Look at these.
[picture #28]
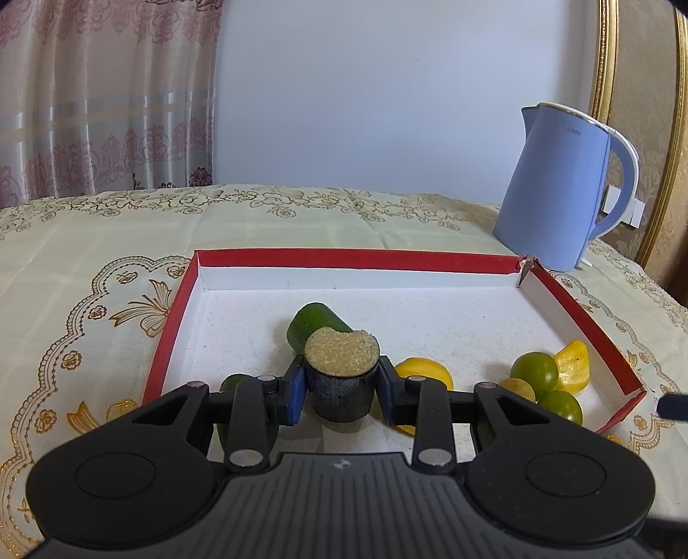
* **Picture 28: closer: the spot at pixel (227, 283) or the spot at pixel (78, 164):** The spot at pixel (227, 283).
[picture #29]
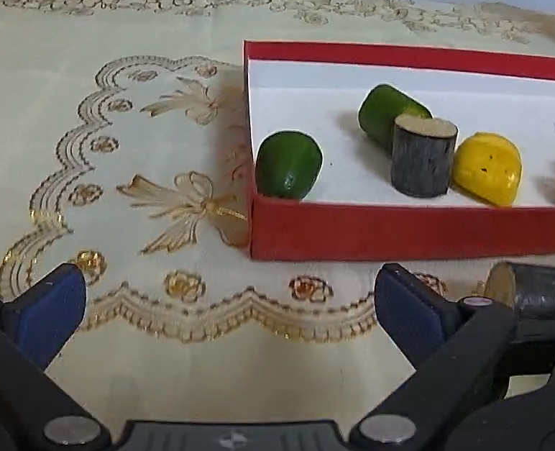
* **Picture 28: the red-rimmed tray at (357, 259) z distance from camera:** 10.2 inches.
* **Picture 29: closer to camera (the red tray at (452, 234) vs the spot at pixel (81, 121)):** The red tray at (452, 234).
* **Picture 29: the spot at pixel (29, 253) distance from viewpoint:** 9.0 inches.
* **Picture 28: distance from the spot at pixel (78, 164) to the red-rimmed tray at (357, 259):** 31.9 inches.
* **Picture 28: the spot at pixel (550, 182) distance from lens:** 14.0 inches.
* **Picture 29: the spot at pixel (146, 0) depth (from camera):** 21.1 inches.
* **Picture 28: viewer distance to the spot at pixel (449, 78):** 31.3 inches.
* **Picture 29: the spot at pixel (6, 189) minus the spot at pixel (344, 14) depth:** -10.9 inches.
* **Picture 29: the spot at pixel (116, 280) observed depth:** 8.7 inches.
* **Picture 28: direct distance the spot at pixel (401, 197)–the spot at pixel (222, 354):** 17.2 inches.
